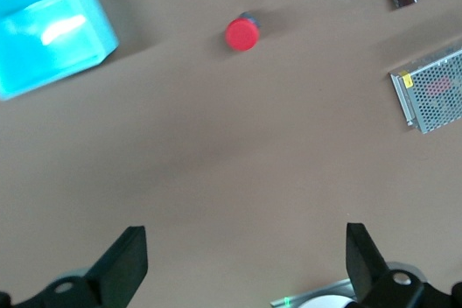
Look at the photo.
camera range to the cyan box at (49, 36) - 46.9 cm
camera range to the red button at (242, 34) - 40.9 cm
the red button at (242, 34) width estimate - 4.4 cm
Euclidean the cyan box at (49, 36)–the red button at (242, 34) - 28.1 cm
